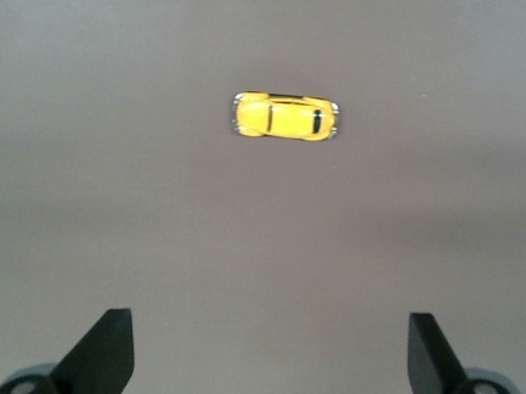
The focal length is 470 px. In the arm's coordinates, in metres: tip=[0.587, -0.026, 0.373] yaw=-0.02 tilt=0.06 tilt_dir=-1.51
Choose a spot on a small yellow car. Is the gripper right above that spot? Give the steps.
Small yellow car: pixel (260, 113)
Going straight down, the gripper lands at: (290, 145)
Gap right in the image ≈ -0.030 m
Gap up in the image ≈ 0.039 m
Image right, in the arm's axes = (cos(yaw), sin(yaw)) = (cos(-0.02), sin(-0.02)) = (1.000, -0.020)
Image up, in the arm's axes = (-sin(yaw), cos(yaw)) = (0.020, 1.000)
Move = gap right × image right + gap up × image up = -0.030 × (1.000, -0.020) + 0.039 × (0.020, 1.000) = (-0.029, 0.040) m
Goal = tip + move = (0.587, -0.026) + (-0.029, 0.040) = (0.558, 0.014) m
Length of the move = √((-0.029)² + 0.040²) = 0.049 m
Lined up (within 0.02 m)? 0.049 ≥ 0.02, so no
